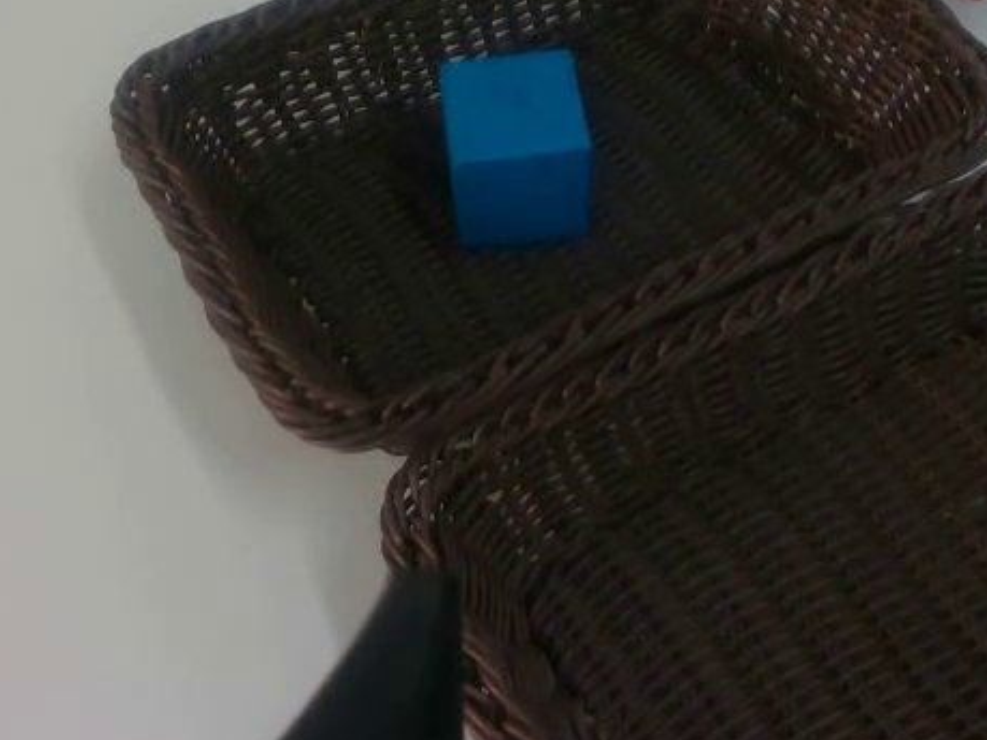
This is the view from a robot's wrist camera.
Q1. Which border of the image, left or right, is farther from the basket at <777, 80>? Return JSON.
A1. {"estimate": "left"}

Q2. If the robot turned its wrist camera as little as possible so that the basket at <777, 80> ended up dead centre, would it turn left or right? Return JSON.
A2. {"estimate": "right"}

